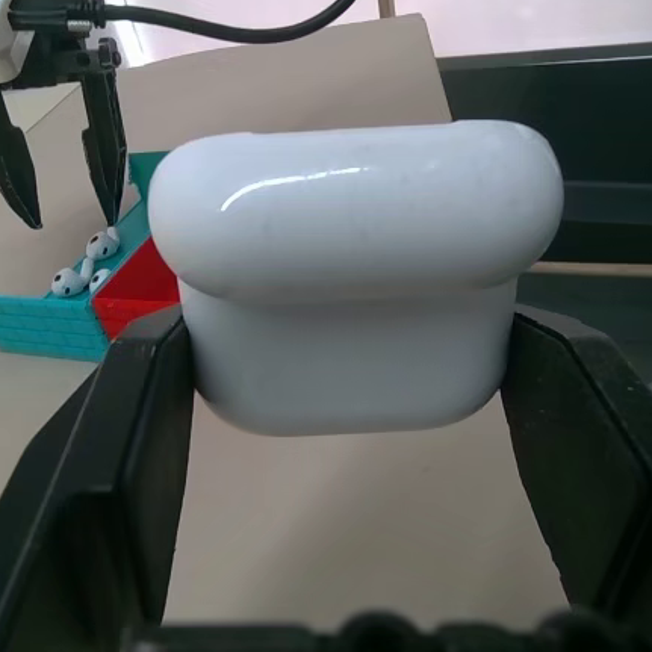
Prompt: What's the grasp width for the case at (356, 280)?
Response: 4.6 centimeters.

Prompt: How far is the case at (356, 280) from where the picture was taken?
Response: 7.3 centimeters.

